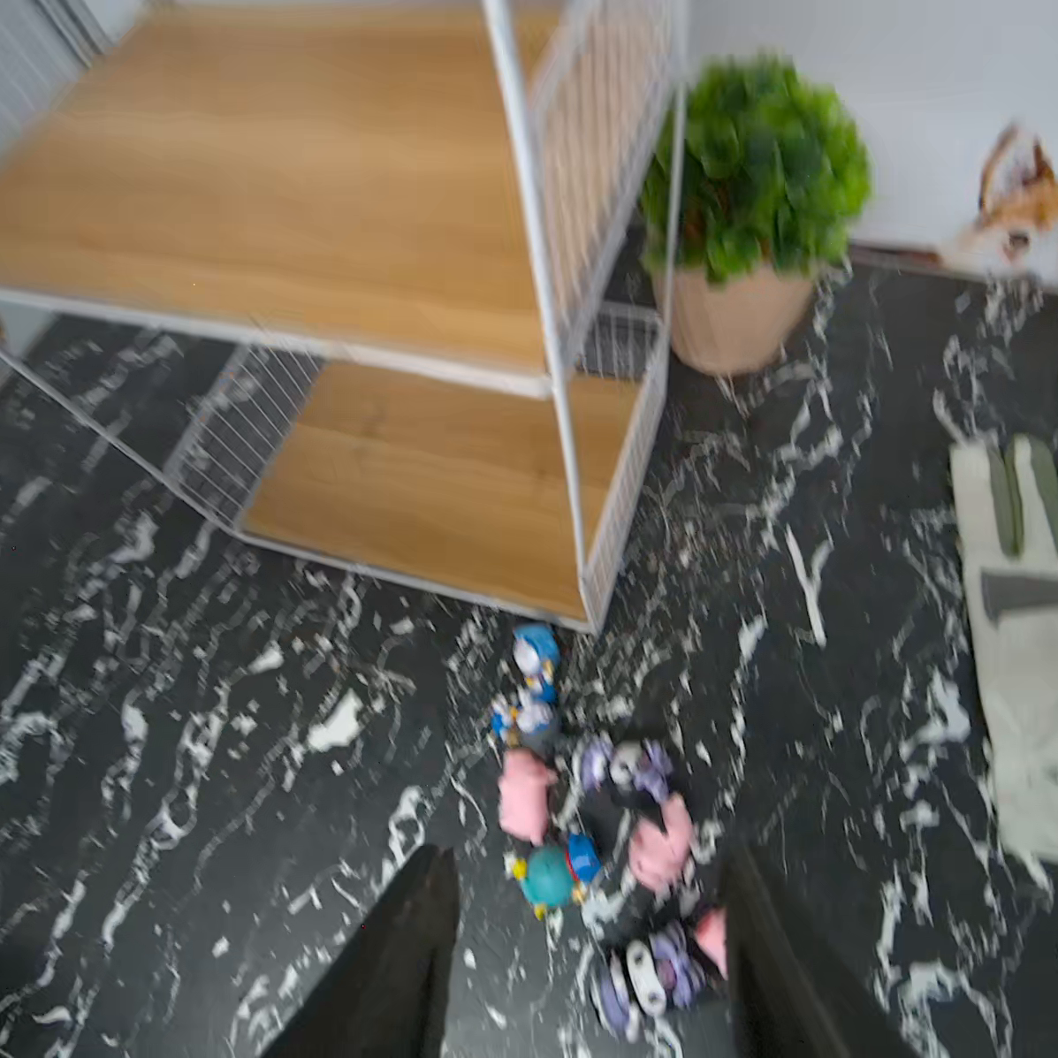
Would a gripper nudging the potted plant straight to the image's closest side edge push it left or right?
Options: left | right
right
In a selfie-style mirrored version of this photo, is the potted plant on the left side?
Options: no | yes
yes
